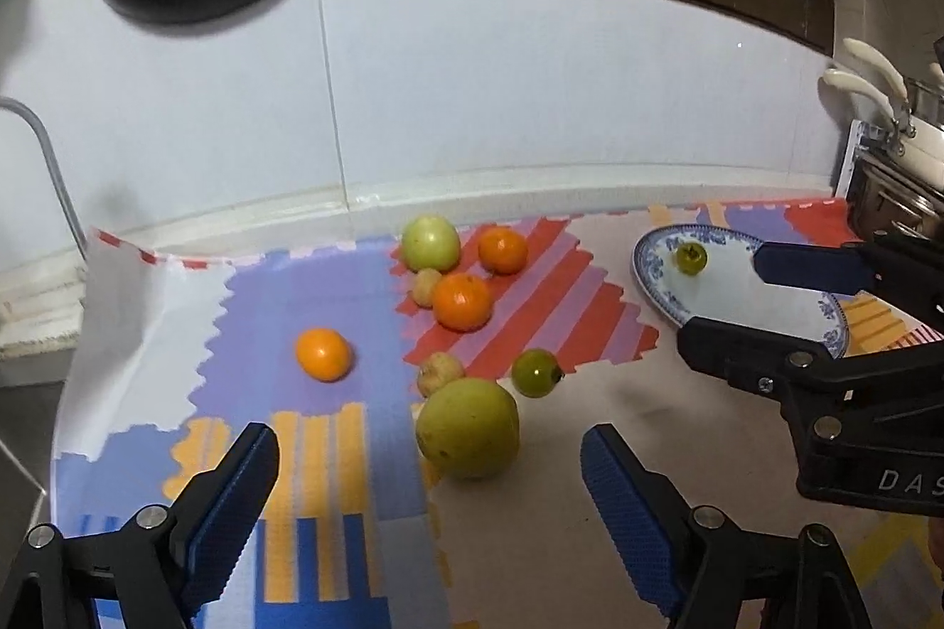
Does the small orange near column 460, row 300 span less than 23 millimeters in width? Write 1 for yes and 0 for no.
0

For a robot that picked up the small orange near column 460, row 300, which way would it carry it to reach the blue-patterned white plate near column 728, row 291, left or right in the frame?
Right

